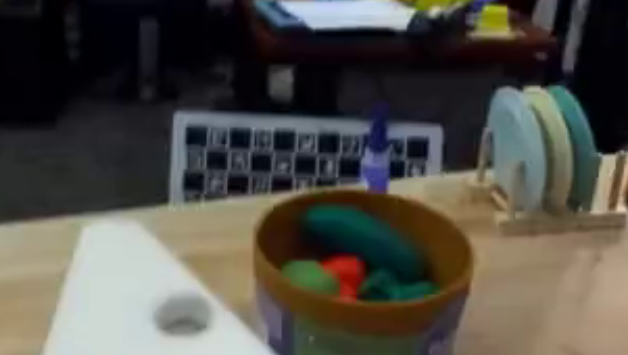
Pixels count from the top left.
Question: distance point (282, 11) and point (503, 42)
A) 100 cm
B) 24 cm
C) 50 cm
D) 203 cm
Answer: C

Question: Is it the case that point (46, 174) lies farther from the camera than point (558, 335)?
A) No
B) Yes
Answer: B

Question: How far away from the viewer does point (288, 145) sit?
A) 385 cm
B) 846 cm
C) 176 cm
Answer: C

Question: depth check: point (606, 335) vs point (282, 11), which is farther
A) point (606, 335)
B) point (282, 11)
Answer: B

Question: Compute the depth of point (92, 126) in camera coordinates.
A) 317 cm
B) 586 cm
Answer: A

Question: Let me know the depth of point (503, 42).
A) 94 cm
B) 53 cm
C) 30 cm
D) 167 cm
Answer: D

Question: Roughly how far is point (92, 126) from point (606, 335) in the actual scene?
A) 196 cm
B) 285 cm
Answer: B

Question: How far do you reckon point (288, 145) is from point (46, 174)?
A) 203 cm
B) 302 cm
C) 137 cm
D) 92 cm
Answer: C

